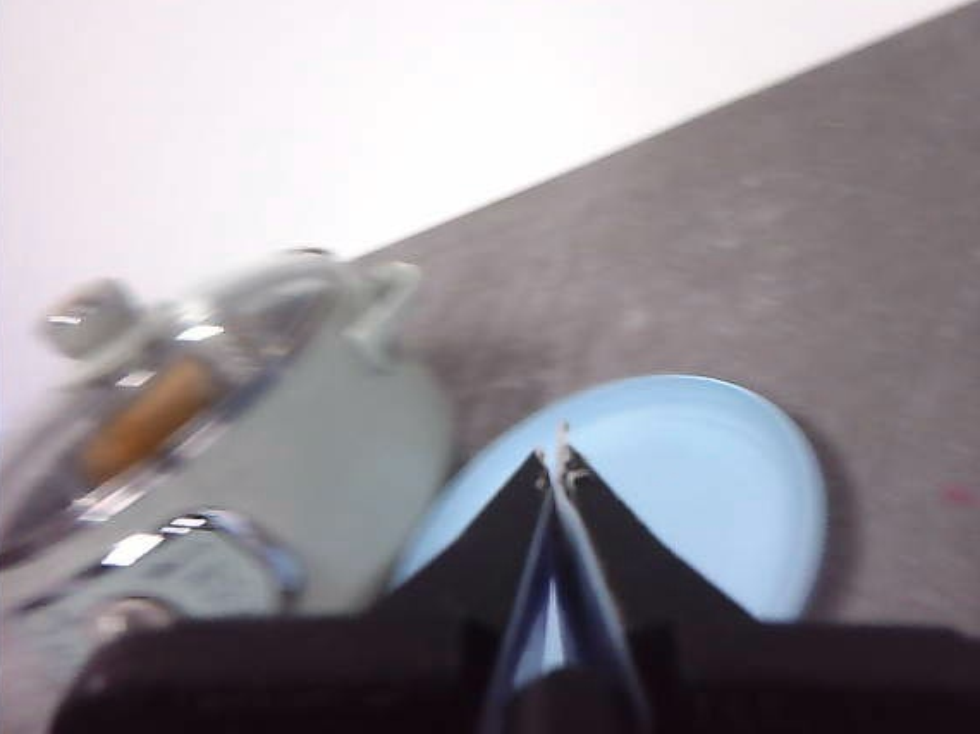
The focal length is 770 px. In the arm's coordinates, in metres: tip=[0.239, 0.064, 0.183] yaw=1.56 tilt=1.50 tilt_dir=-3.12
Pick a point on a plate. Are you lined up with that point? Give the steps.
Plate: at (697, 485)
Spot straight below the gripper: below the image
Offset right in the image ≈ 0.000 m
Offset up in the image ≈ 0.178 m
Image right, in the arm's axes = (cos(yaw), sin(yaw)) = (cos(1.56), sin(1.56)) = (0.011, 1.000)
Image up, in the arm's axes = (-sin(yaw), cos(yaw)) = (-1.000, 0.011)
Move = offset right · image right + offset up · image up = 0.000 · (0.011, 1.000) + 0.178 · (-1.000, 0.011) = (-0.178, 0.002) m
Goal = tip + move = (0.239, 0.064) + (-0.178, 0.002) = (0.061, 0.066) m
Length of the move = √((-0.178)² + 0.002²) = 0.178 m
Lined up (within 0.02 m)? 0.178 ≥ 0.02, so no
